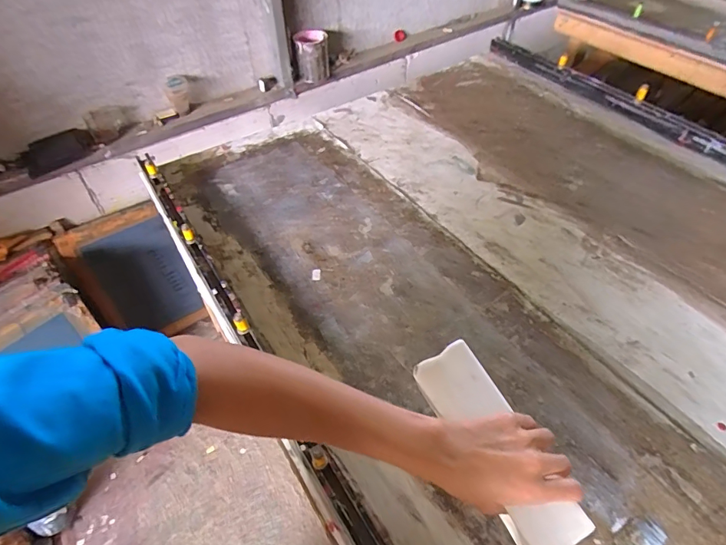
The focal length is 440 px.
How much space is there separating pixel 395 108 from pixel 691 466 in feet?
2.90

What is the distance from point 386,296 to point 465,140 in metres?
0.48

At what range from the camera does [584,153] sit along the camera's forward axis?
2.934 ft

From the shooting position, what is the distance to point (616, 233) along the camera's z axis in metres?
0.75

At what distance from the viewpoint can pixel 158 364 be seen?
0.28 m

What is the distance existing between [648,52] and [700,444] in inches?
49.74

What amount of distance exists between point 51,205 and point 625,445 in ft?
4.65

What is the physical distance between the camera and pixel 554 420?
1.758 feet

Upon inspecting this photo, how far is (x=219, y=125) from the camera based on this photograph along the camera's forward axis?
4.504ft

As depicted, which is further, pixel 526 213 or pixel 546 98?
pixel 546 98

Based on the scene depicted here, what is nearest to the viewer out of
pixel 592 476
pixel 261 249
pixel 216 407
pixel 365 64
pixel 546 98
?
pixel 216 407

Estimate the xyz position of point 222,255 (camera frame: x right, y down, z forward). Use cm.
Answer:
(-23.6, -2.8, 73.0)

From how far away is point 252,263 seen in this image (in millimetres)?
718

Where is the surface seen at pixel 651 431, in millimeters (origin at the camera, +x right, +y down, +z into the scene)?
(346, 191, 523)

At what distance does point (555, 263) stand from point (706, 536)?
0.39m

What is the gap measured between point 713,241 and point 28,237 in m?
1.57

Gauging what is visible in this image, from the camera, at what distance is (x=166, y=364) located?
0.914ft

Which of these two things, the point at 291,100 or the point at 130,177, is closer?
the point at 130,177

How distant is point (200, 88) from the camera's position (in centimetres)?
132.9

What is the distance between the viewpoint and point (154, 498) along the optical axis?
1.22 meters

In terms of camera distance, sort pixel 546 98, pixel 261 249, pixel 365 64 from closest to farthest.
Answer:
1. pixel 261 249
2. pixel 546 98
3. pixel 365 64

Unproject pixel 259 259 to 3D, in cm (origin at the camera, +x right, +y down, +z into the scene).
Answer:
(-17.3, -2.2, 72.4)

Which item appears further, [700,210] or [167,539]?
[167,539]
